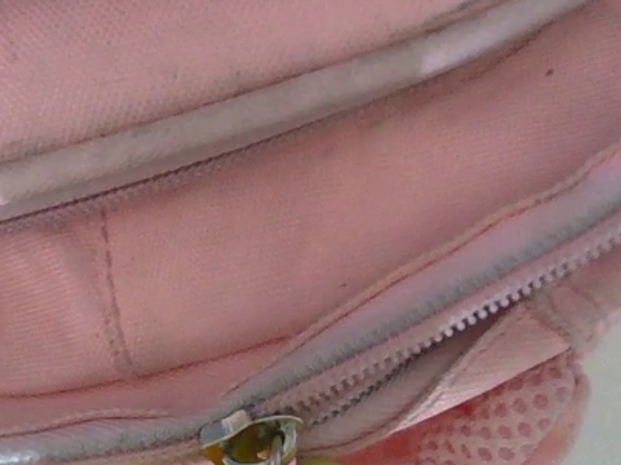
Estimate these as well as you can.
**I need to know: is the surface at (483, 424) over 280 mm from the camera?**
No.

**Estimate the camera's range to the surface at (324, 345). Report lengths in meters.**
0.097 m.

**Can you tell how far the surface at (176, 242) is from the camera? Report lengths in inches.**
3.9 in.

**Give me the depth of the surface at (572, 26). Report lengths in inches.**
4.3 in.

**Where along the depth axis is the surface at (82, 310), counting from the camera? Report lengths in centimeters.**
9.8 cm.

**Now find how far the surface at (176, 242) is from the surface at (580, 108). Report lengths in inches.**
2.9 in.

